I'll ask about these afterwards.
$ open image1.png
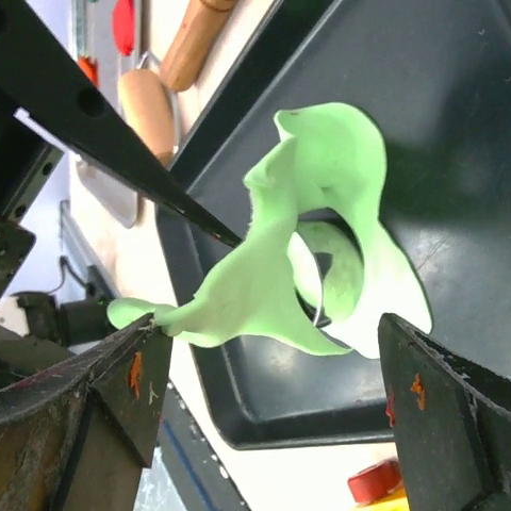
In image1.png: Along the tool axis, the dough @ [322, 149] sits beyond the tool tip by 0.142 m.
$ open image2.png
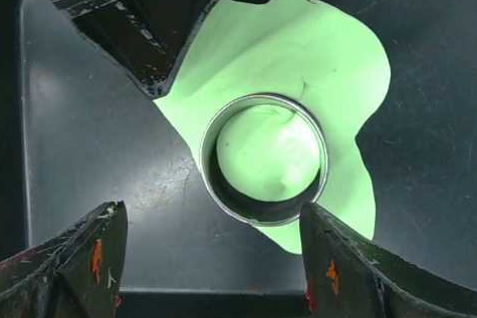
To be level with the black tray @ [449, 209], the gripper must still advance 0.055 m.
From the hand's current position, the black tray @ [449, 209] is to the right.
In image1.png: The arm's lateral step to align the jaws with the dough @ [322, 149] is 0.027 m right.
